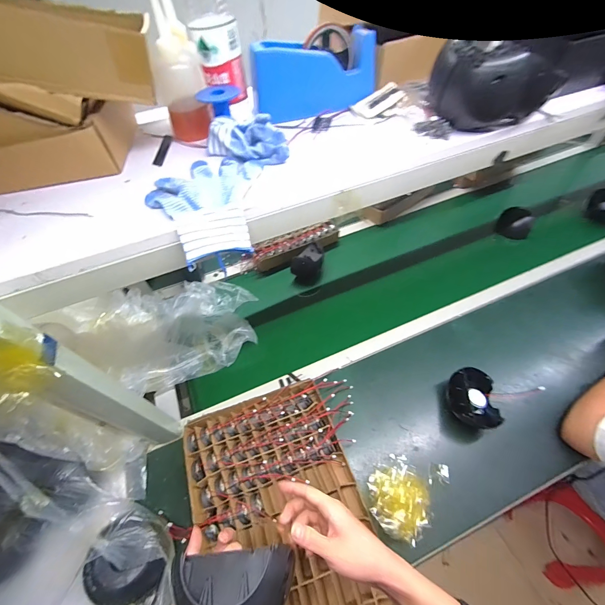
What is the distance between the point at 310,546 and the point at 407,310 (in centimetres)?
70.9

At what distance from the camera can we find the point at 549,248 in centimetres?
105.0

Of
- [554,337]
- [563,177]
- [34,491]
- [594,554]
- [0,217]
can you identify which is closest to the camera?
[0,217]

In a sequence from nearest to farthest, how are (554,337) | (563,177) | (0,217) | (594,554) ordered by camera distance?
(0,217)
(554,337)
(594,554)
(563,177)

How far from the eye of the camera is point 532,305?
2.870 feet

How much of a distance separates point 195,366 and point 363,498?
53.1 cm

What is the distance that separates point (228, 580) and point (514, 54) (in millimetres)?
670

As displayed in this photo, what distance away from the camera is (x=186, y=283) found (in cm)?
87.4

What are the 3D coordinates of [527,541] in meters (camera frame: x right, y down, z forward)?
(0.823, 0.877, 1.064)

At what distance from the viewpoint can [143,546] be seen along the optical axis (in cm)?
48.7

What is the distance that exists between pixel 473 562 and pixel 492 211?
1.412 m

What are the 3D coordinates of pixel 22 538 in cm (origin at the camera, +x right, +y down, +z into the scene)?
(-48.8, 41.2, 48.3)

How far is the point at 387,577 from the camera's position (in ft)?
0.999

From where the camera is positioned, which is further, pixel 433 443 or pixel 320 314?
pixel 320 314

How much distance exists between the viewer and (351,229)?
105.2cm

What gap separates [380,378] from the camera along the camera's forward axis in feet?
2.487

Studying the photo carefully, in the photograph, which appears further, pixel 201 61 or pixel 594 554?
pixel 594 554

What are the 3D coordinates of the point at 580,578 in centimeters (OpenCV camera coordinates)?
(89.4, 89.3, 93.6)

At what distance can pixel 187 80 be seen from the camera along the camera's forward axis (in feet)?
1.431

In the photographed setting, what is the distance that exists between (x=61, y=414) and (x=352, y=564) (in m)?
0.573

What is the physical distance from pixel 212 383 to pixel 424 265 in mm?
761

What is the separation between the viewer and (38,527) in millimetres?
494

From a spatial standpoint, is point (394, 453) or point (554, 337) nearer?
point (394, 453)
